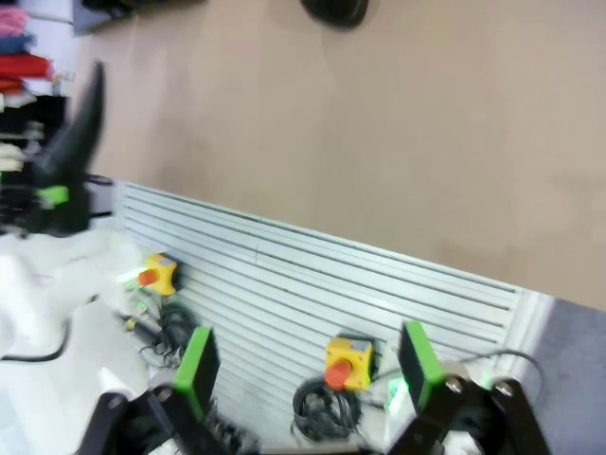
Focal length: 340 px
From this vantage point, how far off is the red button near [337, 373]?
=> about 0.518 m
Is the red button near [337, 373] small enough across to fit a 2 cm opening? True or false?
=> false
